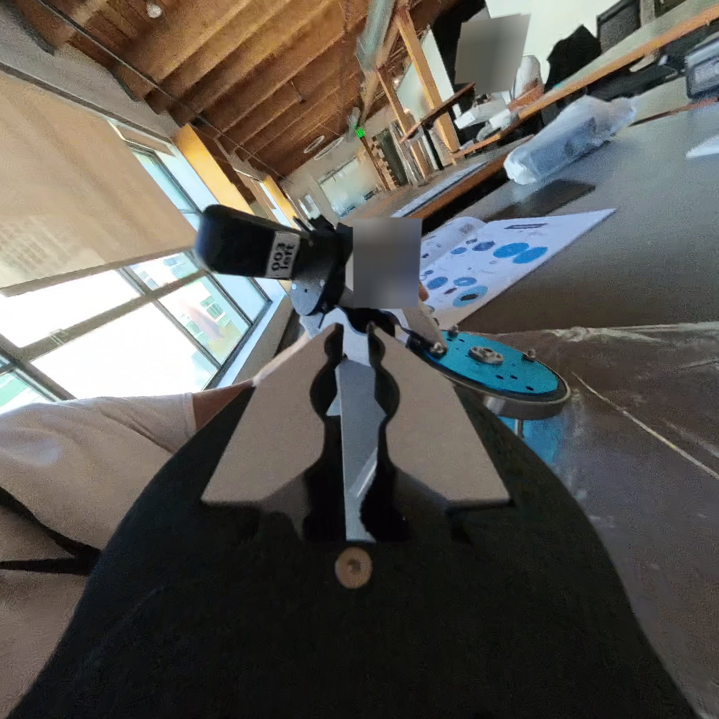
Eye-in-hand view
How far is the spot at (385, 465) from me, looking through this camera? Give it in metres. approximately 0.079 meters
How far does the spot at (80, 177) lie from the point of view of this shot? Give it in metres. approximately 2.171 meters
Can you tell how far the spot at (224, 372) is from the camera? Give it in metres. approximately 2.793 meters
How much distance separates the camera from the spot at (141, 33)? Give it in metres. approximately 3.206 meters
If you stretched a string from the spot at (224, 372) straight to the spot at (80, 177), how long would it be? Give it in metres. approximately 1.736 meters
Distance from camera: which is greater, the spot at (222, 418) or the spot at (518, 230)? the spot at (518, 230)
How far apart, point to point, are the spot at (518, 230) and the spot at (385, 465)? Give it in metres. approximately 0.450 meters
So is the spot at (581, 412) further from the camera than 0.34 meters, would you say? no
